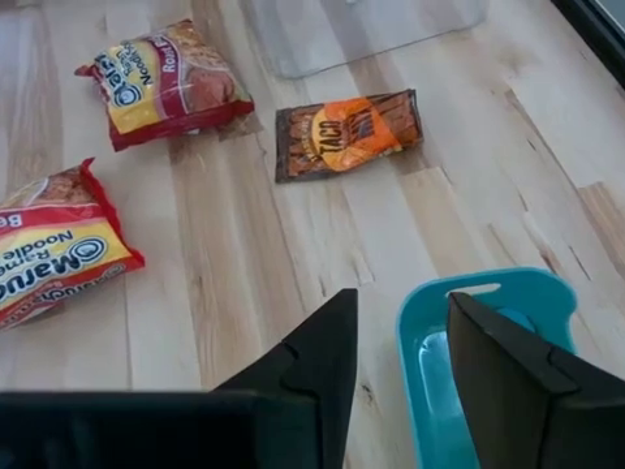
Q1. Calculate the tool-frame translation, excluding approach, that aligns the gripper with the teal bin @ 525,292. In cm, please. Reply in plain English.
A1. Aligning the claw with the teal bin @ 525,292 in the gripper's frame takes 8.7 centimeters right and 6.7 centimeters down.

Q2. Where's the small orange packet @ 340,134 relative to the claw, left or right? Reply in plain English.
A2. It's left for the small orange packet @ 340,134.

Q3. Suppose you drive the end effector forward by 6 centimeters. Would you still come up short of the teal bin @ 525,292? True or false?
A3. True

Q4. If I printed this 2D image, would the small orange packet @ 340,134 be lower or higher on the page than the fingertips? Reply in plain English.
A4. The small orange packet @ 340,134 is higher in the 2D image.

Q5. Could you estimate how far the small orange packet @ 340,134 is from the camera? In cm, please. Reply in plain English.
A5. Estimated at 35.8 centimeters.

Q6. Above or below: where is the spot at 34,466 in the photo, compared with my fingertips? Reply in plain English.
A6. The spot at 34,466 appears below the fingertips in the photo.

